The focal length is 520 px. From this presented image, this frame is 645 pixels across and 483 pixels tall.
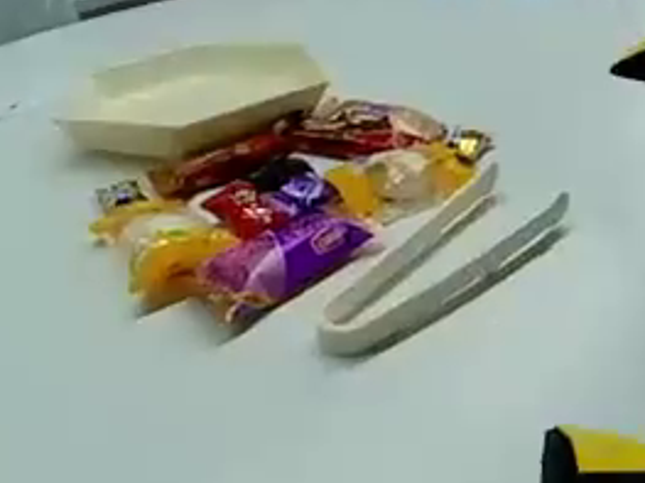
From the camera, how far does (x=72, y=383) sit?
0.169 m

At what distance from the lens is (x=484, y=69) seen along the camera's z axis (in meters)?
0.450

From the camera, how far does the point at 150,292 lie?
8.08 inches

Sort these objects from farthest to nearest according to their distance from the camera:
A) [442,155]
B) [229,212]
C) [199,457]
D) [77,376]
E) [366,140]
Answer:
[366,140] → [442,155] → [229,212] → [77,376] → [199,457]

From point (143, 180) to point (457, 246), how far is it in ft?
0.590

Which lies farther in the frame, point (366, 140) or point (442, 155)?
point (366, 140)

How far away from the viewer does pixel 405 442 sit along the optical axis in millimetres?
150

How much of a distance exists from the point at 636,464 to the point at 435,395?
0.280ft

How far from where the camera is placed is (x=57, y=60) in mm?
636

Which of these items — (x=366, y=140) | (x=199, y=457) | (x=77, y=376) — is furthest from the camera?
(x=366, y=140)

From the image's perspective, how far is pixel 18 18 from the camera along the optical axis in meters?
0.913

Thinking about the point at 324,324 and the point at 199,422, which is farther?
the point at 324,324

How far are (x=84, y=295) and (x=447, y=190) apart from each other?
7.13 inches

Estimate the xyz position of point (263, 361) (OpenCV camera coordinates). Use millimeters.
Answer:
(-20, 43, 180)

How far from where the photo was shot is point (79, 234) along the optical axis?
0.254 meters

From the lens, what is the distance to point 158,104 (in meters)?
0.398

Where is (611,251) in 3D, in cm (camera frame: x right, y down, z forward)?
(13.9, 0.6, 22.0)

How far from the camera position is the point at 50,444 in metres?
0.146

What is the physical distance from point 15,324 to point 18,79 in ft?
1.703

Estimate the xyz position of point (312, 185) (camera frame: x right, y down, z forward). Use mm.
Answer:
(-5, -28, 262)

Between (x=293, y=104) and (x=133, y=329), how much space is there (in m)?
0.185

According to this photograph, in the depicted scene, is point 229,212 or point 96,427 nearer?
point 96,427

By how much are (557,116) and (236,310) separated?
0.952 ft
